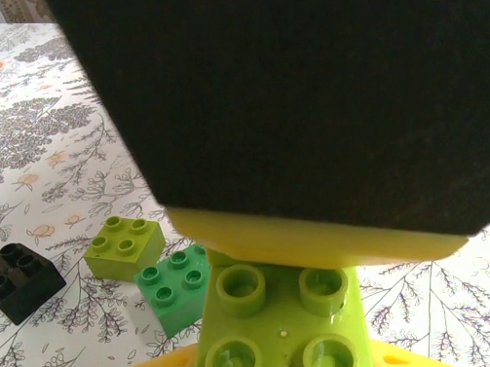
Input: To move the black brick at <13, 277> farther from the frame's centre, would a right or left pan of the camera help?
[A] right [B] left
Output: [A]
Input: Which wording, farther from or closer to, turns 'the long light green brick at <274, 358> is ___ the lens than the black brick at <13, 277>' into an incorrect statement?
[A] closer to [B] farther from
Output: [B]
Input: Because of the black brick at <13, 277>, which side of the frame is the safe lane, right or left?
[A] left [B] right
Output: [B]
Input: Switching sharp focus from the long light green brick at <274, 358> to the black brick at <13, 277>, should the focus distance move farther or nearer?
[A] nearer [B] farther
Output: [B]
